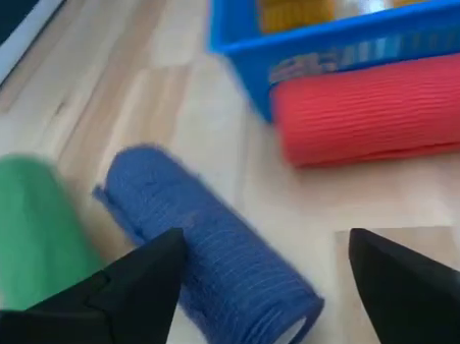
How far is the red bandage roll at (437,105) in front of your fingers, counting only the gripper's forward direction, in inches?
1.4
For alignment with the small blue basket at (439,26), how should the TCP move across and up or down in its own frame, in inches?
right 2.7, up 2.8
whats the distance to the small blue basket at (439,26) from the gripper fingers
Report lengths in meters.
0.108
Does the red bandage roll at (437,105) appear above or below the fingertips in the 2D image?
above
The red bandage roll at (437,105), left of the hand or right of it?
right
